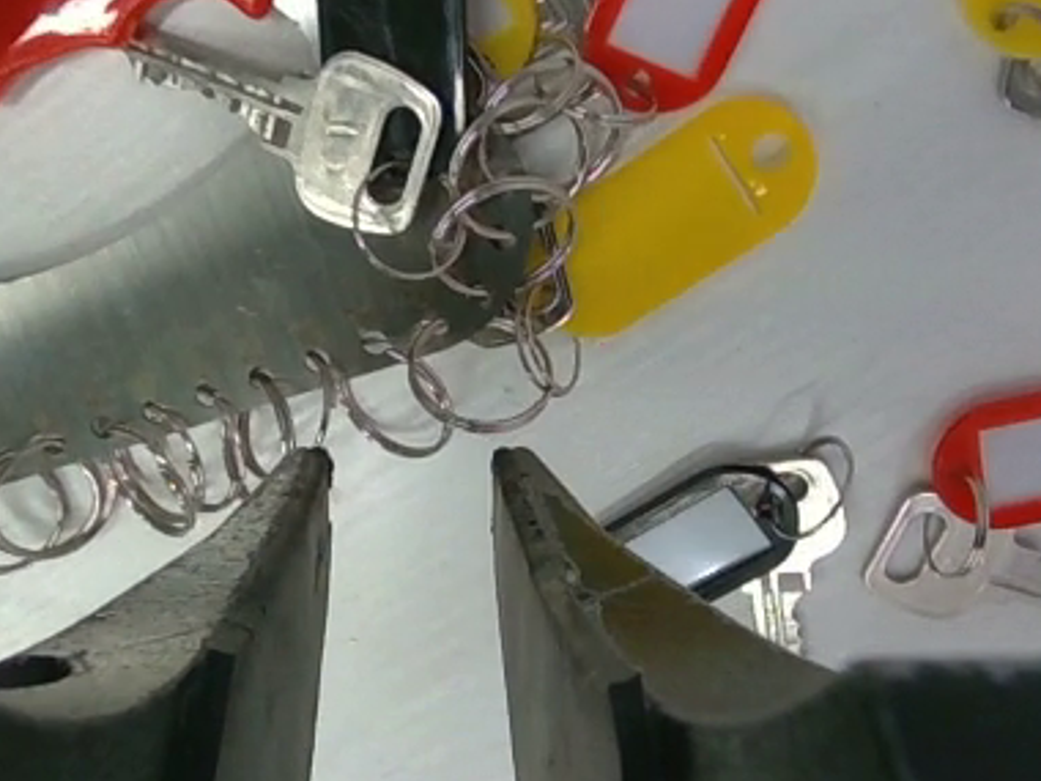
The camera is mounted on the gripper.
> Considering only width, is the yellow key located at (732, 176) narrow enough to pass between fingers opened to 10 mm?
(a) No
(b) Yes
(a) No
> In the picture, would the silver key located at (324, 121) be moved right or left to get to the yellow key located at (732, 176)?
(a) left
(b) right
(b) right
